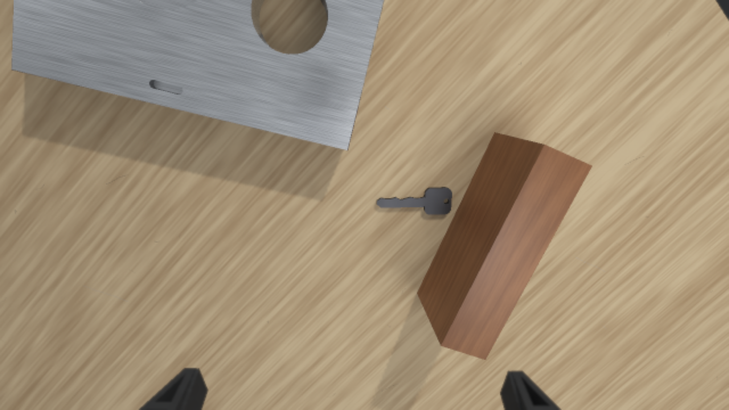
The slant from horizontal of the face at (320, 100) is 0 degrees.
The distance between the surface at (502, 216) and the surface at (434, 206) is 6cm.
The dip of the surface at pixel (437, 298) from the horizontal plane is 90 degrees.
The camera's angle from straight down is 17 degrees.
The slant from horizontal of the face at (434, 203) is 0 degrees.
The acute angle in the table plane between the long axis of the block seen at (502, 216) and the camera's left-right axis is 67 degrees.
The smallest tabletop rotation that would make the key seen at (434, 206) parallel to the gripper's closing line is 0 degrees.
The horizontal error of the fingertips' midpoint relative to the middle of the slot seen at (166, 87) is 12cm.
